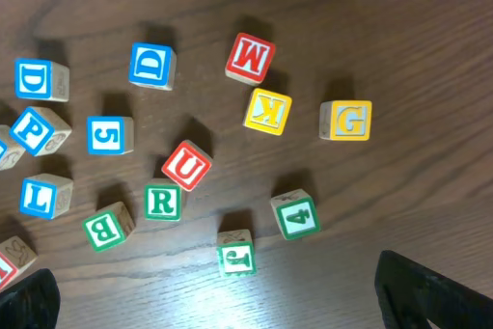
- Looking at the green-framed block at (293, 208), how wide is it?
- The width of the green-framed block at (293, 208) is 0.031m.
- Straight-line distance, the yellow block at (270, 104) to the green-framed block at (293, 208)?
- From the yellow block at (270, 104) to the green-framed block at (293, 208) it is 0.085m.
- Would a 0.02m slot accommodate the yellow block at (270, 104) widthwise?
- No
